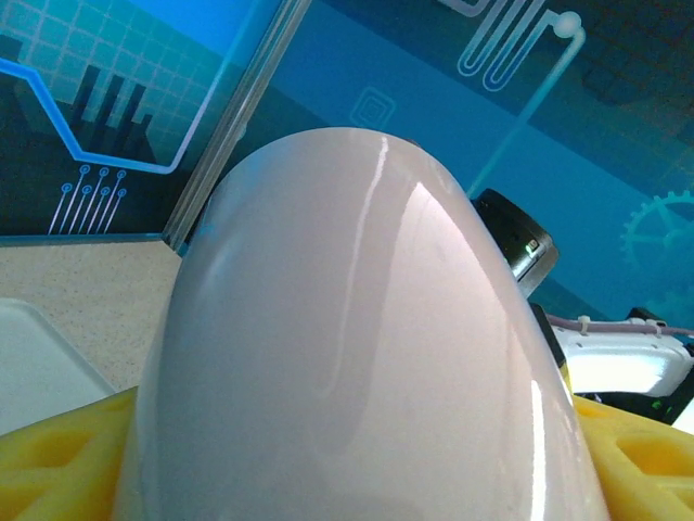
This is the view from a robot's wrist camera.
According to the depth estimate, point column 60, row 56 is 581 mm from the camera.
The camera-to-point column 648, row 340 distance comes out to 385 mm.
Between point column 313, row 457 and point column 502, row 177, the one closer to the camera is point column 313, row 457.
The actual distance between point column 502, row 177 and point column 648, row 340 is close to 416 mm.
